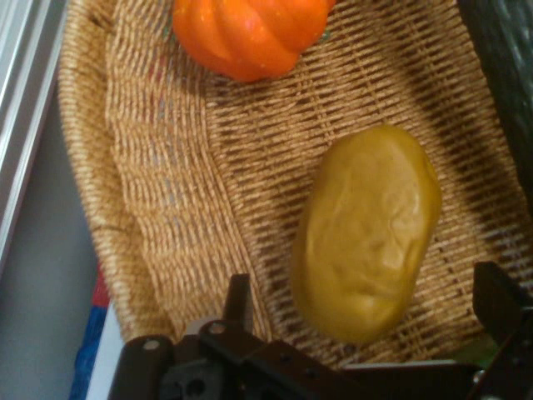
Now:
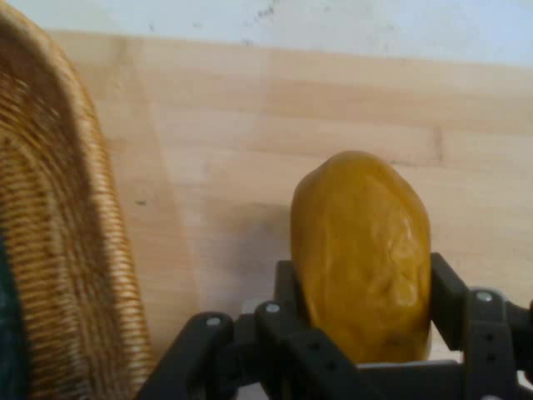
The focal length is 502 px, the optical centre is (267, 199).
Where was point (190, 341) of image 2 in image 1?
on the gripper
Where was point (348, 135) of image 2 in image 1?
out of view
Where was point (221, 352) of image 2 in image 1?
moved
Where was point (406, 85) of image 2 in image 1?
out of view
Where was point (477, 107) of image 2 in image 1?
out of view
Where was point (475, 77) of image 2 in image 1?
out of view
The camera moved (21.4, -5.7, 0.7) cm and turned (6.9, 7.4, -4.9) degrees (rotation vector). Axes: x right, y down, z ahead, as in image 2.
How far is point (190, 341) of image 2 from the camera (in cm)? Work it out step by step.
Match in image 1: it moves with the camera, so can't triangulate
Depth ≈ 12.4 cm
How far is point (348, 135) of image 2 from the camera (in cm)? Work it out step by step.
Match in image 1: out of view, so can't triangulate
Depth ≈ 26.9 cm
